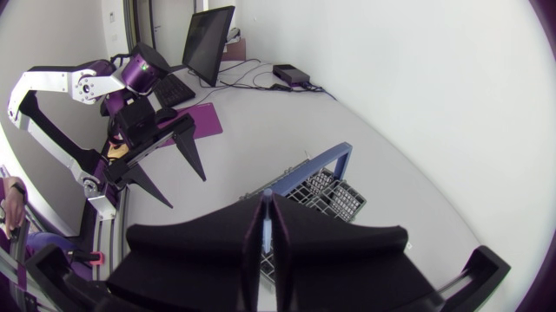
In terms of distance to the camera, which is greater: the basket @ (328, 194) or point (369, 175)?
point (369, 175)

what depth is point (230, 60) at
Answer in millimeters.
~2036 millimeters

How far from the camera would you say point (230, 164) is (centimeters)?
~54.6 centimeters

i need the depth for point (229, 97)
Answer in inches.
~34.7 inches

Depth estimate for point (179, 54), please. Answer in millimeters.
~3545 millimeters

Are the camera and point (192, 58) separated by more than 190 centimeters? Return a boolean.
false

